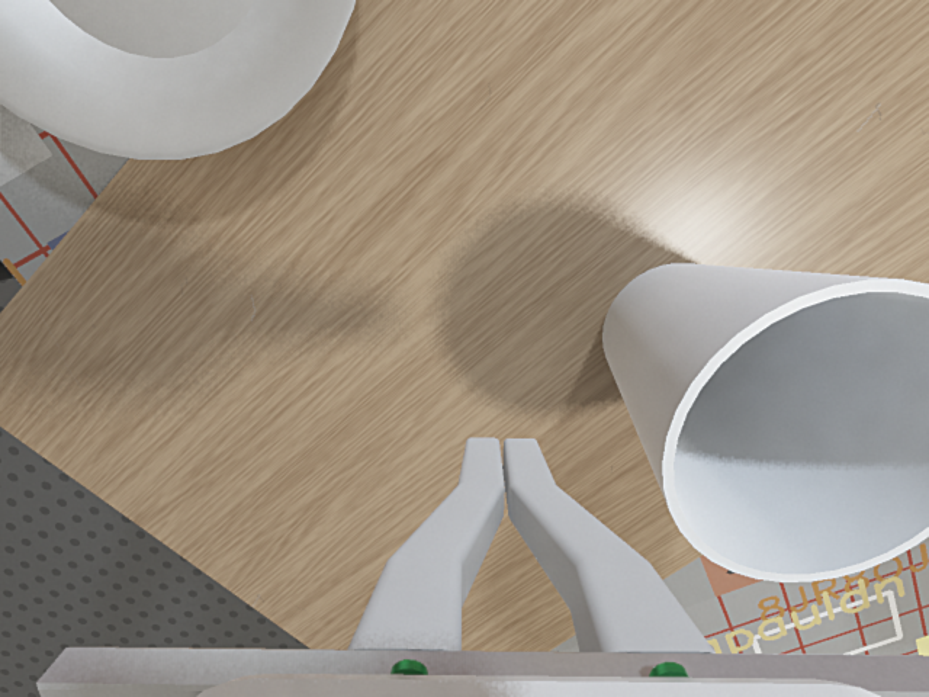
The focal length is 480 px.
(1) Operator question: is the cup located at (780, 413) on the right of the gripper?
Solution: Yes
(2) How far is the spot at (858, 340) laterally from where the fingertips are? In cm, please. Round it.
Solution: The TCP must translate sideways to align with the spot at (858, 340), by 12 cm to the right.
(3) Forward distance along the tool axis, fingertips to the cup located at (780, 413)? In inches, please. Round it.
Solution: The cup located at (780, 413) lies ahead of the gripper tips, along the gripper axis, by 2 in.
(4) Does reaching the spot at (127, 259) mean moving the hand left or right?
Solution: To grasp the spot at (127, 259), the jaws have to slide left.
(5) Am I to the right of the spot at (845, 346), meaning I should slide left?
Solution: No
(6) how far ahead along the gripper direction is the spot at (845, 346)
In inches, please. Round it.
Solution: Only counting the approach direction, the spot at (845, 346) is forward of the fingertip plane by 2 in.
